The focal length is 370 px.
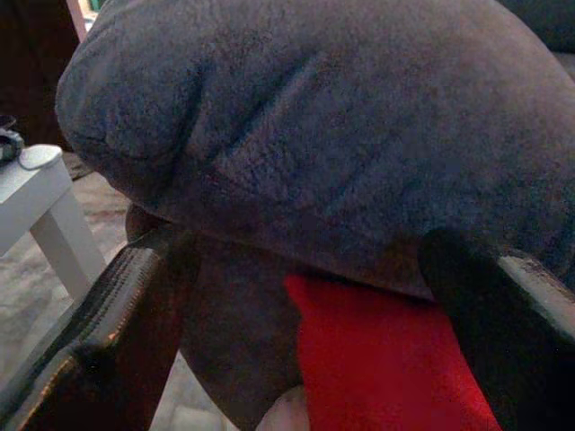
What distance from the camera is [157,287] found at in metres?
0.07

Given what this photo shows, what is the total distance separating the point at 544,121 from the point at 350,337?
11.5 cm

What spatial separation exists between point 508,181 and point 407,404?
3.91 inches

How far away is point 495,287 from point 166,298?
0.07 meters

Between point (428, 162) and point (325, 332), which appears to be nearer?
point (428, 162)

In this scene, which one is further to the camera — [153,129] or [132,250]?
[153,129]

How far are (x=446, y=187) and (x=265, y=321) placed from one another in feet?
0.51

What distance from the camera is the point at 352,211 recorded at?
0.12m

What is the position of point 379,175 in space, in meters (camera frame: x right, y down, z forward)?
(0.028, -0.012, 0.113)

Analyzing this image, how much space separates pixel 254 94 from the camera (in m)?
0.11

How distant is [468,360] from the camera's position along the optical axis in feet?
0.27

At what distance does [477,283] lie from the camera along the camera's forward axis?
76 millimetres

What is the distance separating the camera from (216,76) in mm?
105

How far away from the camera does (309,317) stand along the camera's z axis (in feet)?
0.60

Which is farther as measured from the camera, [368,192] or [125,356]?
[368,192]

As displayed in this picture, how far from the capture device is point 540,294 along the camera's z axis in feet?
0.21

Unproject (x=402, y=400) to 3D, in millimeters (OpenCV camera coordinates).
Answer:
(48, 79, 153)

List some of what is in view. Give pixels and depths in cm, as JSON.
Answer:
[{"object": "white side table", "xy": [39, 193], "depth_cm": 42.7}]
